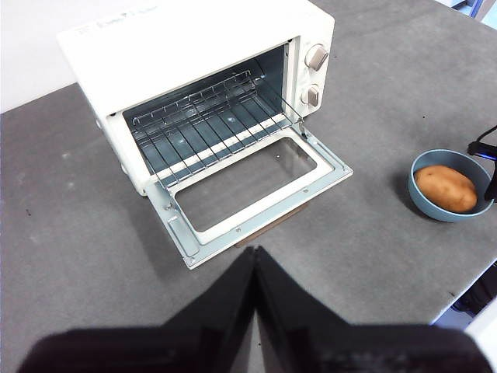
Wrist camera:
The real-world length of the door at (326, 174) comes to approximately 28.7 centimetres.
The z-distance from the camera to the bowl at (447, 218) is 51.7 centimetres.
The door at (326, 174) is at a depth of 55.5 centimetres.
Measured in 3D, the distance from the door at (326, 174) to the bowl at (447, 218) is 18.5 centimetres.
